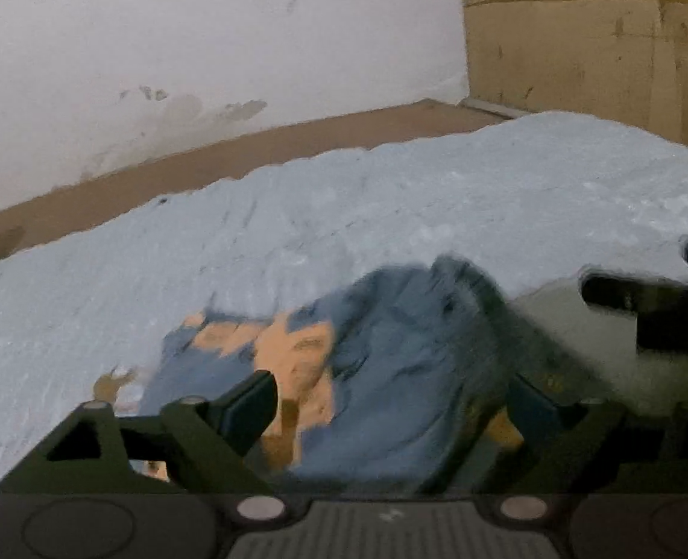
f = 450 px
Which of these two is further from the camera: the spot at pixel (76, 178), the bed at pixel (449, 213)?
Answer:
The spot at pixel (76, 178).
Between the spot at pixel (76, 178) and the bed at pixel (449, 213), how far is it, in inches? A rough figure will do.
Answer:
55in.
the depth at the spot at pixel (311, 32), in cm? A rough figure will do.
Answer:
131cm.
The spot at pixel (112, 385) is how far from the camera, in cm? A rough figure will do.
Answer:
29cm.
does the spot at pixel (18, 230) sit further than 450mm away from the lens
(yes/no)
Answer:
Yes.
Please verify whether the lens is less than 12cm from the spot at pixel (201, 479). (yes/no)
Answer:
Yes.
